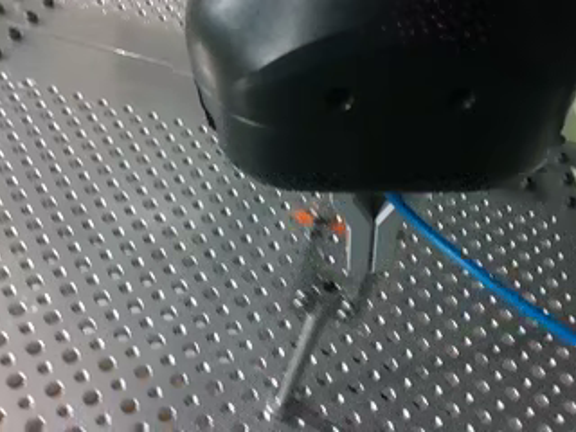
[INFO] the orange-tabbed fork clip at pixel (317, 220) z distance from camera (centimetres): 40
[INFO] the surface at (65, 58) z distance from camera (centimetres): 48
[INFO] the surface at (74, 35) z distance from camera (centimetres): 50
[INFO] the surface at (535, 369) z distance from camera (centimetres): 35
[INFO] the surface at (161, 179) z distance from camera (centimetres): 41
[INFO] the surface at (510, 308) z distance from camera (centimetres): 38
